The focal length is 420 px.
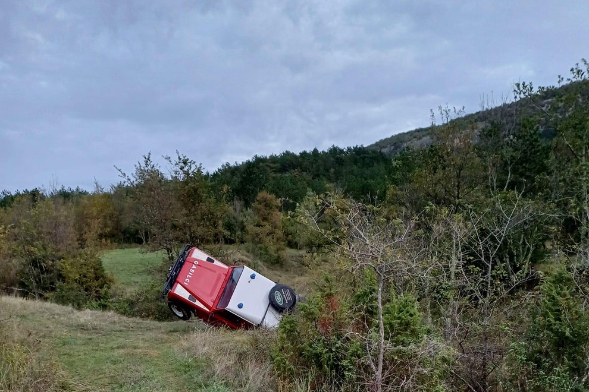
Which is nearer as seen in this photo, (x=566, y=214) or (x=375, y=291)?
(x=375, y=291)

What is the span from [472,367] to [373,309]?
1.87 metres

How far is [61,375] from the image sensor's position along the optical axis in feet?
16.5

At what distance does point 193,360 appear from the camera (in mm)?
5859

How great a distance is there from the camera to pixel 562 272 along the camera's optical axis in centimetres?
617

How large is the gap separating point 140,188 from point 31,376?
10.1m

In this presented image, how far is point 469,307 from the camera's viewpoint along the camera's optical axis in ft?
23.2

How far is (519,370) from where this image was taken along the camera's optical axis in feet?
18.9

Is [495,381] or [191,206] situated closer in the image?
[495,381]

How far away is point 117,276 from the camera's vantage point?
17000 mm

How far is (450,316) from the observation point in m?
6.27

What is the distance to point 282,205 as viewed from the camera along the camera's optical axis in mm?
36562

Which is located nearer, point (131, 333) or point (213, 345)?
point (213, 345)

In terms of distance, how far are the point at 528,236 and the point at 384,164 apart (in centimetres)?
4571

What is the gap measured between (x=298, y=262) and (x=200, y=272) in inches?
643

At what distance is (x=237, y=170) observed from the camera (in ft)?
181

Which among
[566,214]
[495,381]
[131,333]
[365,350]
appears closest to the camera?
[365,350]

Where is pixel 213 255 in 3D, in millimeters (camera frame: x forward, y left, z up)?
(14492, 2822, -2078)

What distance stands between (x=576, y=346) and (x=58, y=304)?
1163cm

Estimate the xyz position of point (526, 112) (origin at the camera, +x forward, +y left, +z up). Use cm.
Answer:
(1867, -1040, 374)

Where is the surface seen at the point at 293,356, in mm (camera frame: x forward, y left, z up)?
(5570, 12, -2149)

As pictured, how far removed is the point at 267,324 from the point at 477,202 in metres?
7.23

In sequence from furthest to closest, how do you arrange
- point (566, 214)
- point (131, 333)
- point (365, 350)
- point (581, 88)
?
1. point (581, 88)
2. point (566, 214)
3. point (131, 333)
4. point (365, 350)
